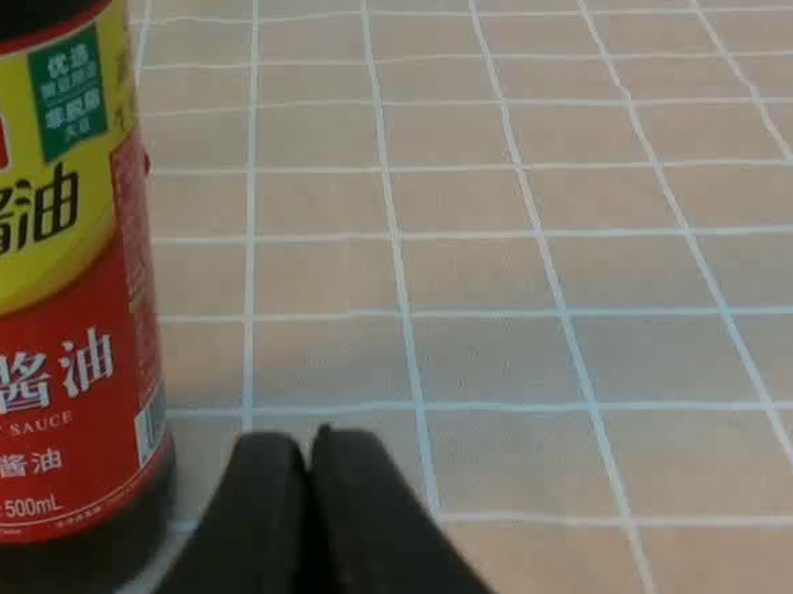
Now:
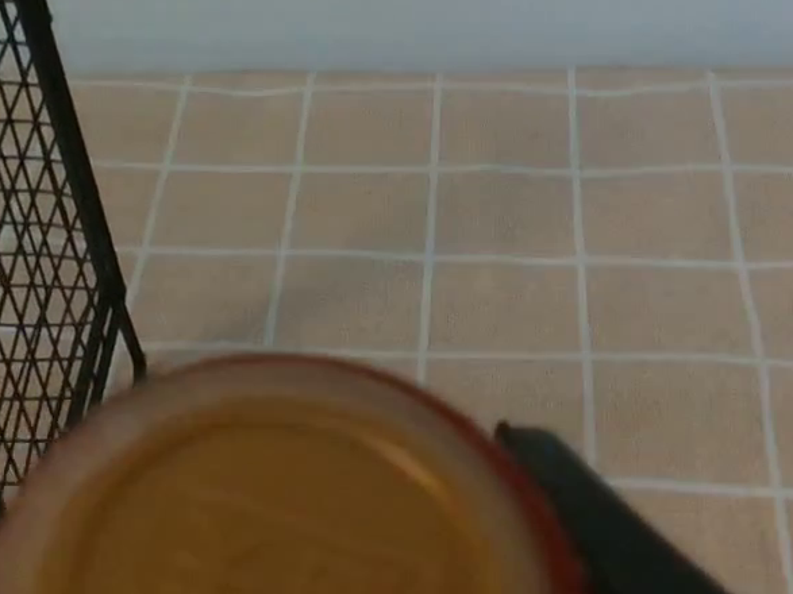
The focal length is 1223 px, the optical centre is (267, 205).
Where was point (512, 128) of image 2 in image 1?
out of view
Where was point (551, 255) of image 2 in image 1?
[232, 61]
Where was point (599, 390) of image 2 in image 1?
[260, 124]
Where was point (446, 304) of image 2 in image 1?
[149, 87]
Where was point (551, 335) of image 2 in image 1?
[228, 100]
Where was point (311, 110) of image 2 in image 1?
out of view
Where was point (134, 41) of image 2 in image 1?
out of view
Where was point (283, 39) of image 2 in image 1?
out of view
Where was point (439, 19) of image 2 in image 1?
out of view
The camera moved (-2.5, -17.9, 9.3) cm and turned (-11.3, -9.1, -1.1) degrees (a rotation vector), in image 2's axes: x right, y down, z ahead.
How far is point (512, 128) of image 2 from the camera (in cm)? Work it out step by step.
Same point in image 1: out of view, so can't triangulate
Estimated depth ~ 45.0 cm
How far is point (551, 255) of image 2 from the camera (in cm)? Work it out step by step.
Same point in image 1: (232, 61)
Lens distortion: small
With the camera's turn undone = (232, 61) rotated by (11.3, 9.1, 1.1) degrees = (436, -194)
Parallax in y = -194 - 255 = -449 px
Pixels from centre = -194 - 205 = -399 px
Depth = (focal length * move down - pixels from centre * move ahead) / parallax = (1223 * (-17.9) - (-399) * 9.3) / (-449) = (-21891.7 - (-3710.7)) / (-449) = -18181 / (-449) = 40.5 cm
